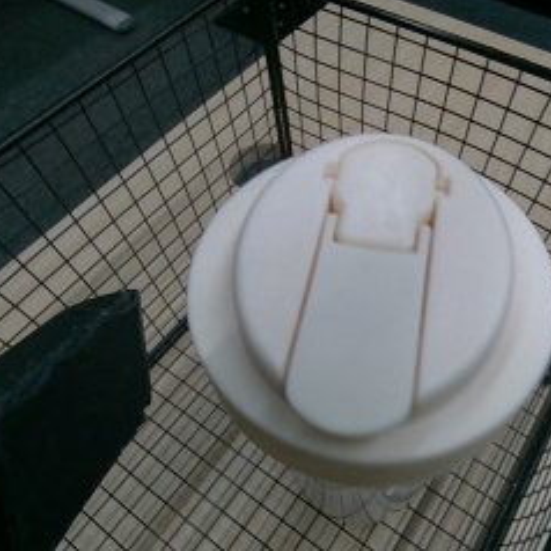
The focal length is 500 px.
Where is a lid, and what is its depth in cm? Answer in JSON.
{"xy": [373, 290], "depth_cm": 9.7}
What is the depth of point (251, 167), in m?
0.379
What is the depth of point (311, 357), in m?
0.090
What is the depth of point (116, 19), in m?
1.611
